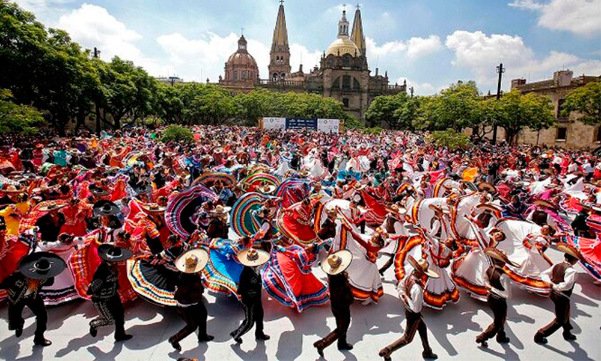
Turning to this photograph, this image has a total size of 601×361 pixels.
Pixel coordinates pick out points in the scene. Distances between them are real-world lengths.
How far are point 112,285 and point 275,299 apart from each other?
2.10m

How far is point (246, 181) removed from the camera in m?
9.41

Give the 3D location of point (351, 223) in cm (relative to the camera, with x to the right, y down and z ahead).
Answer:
(82, 70, 594)

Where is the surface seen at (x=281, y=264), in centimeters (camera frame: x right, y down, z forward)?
(-26, 117, 510)

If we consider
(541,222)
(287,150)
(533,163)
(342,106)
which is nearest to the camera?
(541,222)

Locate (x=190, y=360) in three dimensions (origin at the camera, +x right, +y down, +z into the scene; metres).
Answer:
(-0.86, 1.39, 2.85)

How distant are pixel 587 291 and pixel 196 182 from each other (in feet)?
24.1

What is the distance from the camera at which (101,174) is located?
30.5 ft

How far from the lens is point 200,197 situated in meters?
6.53

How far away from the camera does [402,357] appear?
4.31 metres

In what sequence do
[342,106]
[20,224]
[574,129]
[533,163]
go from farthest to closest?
[342,106]
[574,129]
[533,163]
[20,224]

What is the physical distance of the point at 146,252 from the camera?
5.40m

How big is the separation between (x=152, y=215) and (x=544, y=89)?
42.6 metres

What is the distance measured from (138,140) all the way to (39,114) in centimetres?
572

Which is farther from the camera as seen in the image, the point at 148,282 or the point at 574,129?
the point at 574,129

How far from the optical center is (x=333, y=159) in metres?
16.5

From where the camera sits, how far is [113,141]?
60.8 feet

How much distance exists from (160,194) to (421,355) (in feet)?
19.3

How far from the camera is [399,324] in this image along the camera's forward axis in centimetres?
497

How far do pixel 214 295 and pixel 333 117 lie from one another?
161 feet

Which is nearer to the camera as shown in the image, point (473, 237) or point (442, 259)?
point (442, 259)

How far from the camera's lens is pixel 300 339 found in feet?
15.1

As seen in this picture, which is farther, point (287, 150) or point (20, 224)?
point (287, 150)
